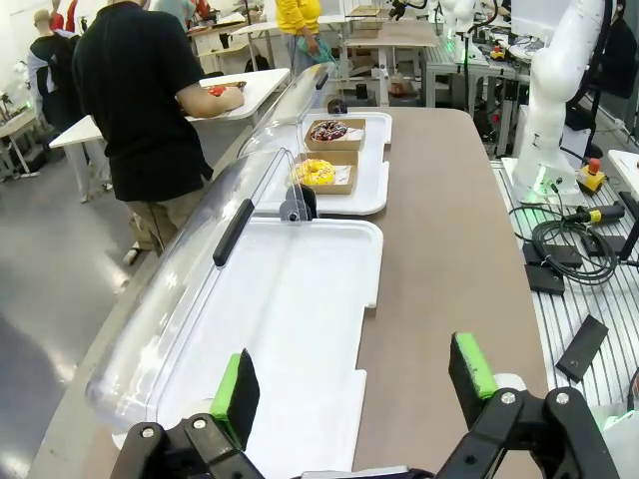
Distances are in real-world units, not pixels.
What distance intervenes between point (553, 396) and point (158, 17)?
100.1 centimetres

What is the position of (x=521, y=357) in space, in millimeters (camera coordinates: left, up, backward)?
(-273, -152, -418)

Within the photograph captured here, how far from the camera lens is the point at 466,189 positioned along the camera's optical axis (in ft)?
2.300

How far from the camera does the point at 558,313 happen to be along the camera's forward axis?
0.613 metres

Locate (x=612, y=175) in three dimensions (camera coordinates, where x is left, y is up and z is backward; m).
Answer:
(-2.341, 0.552, -2.164)

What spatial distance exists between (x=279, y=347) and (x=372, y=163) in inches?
18.87

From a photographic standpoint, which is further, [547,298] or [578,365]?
[547,298]

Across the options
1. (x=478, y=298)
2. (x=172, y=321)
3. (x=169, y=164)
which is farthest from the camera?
(x=169, y=164)

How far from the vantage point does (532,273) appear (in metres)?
0.680

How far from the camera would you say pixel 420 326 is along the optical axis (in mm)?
481

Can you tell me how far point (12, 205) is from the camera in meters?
2.946

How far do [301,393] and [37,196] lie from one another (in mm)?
3939

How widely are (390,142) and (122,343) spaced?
728 mm

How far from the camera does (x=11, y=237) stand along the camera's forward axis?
2476mm

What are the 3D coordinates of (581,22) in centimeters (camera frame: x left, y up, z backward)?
(-59.4, 50.2, -54.4)

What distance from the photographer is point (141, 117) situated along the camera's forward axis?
830mm

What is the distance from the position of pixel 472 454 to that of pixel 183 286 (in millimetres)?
297

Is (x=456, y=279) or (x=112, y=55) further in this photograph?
(x=112, y=55)

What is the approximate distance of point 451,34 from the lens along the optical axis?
8.203ft

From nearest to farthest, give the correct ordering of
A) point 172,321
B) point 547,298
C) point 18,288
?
1. point 172,321
2. point 547,298
3. point 18,288

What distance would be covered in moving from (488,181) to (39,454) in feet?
6.613

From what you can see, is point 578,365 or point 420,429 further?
point 578,365

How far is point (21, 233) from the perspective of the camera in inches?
97.93
